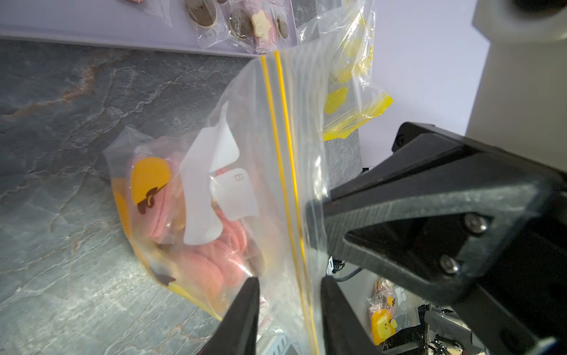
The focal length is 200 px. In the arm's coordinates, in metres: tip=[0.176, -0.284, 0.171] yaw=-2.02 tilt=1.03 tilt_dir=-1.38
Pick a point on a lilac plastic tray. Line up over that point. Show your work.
Lilac plastic tray: at (99, 22)
Where the gripper would land: (155, 239)
Gap right in the picture ≈ -0.049 m
Gap up in the picture ≈ 0.165 m
Picture right, in the arm's axes = (cos(yaw), sin(yaw)) = (cos(-2.02), sin(-2.02)) = (-0.434, -0.901)
Picture up, in the arm's axes = (-sin(yaw), cos(yaw)) = (0.901, -0.434)
Move = gap right * picture right + gap up * picture up = -0.049 * (-0.434, -0.901) + 0.165 * (0.901, -0.434) = (0.170, -0.027) m
Target = tip + move = (0.176, -0.284) + (0.170, -0.027) = (0.346, -0.311) m
Length of the move = sqrt(0.170^2 + (-0.027)^2) = 0.172 m
Lined up already (within 0.02 m)? 0.172 >= 0.02, so no
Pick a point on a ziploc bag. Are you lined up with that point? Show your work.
Ziploc bag: at (357, 101)
Where the gripper would land: (155, 239)
Gap right in the picture ≈ 0.279 m
Gap up in the picture ≈ 0.190 m
Picture right, in the arm's axes = (cos(yaw), sin(yaw)) = (cos(-2.02), sin(-2.02)) = (-0.434, -0.901)
Picture up, in the arm's axes = (-sin(yaw), cos(yaw)) = (0.901, -0.434)
Move = gap right * picture right + gap up * picture up = 0.279 * (-0.434, -0.901) + 0.190 * (0.901, -0.434) = (0.050, -0.334) m
Target = tip + move = (0.176, -0.284) + (0.050, -0.334) = (0.226, -0.618) m
Length of the move = sqrt(0.050^2 + (-0.334)^2) = 0.338 m
Lined up (within 0.02 m)? 0.338 >= 0.02, so no
